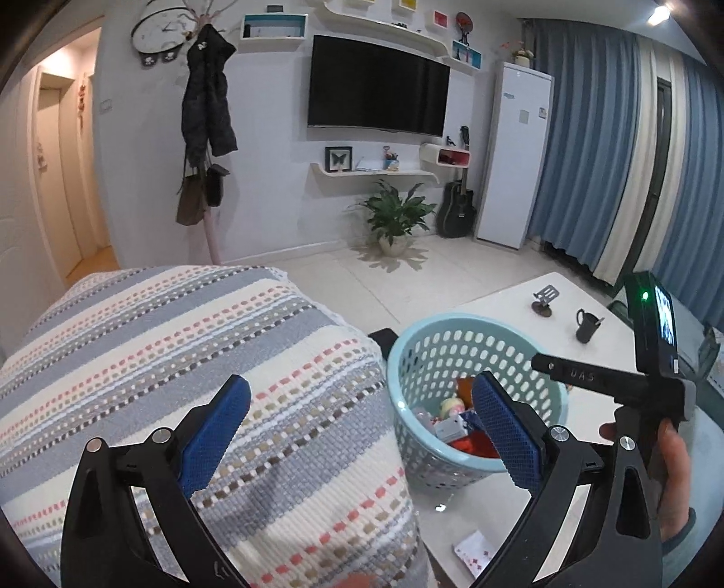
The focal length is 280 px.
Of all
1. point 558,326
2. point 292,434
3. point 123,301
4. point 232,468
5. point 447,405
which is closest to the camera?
point 232,468

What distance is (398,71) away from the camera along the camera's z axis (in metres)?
1.42

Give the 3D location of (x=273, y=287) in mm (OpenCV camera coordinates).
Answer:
(-114, -16, 347)

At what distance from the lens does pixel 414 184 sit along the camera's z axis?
207.2 cm

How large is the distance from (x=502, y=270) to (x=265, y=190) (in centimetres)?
182.9

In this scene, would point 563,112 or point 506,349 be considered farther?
point 563,112

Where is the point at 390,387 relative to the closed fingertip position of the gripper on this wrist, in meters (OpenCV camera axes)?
(0.035, 0.071, 0.193)

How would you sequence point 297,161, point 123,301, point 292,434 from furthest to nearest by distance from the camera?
point 297,161, point 123,301, point 292,434

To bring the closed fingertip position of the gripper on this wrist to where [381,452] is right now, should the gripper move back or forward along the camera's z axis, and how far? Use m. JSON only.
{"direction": "forward", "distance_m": 0.060}

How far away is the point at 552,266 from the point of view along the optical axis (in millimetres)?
2193

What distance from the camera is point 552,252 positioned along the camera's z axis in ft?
7.65

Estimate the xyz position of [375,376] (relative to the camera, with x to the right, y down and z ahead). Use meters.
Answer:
(0.013, 0.074, 0.260)

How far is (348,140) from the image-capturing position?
1.66m

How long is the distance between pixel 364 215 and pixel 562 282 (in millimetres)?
1446

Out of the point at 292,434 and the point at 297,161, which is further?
the point at 297,161

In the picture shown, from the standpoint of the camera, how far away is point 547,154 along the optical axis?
192.1 cm

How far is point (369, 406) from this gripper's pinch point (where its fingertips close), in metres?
0.11

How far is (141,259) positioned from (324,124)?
57.18 inches

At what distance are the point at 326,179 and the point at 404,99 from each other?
2.703 ft

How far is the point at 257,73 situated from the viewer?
1.13 m

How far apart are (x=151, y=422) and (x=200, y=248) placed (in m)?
1.70

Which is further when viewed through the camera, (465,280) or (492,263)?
(492,263)

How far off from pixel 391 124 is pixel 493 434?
202.1cm

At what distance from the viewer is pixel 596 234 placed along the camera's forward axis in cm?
174.7

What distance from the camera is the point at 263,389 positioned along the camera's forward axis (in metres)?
0.23

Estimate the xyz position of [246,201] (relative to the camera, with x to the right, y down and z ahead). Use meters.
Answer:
(-0.720, -0.610, 1.565)

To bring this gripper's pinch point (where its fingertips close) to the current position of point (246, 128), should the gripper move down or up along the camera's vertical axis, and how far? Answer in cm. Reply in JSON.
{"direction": "up", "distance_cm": 103.7}
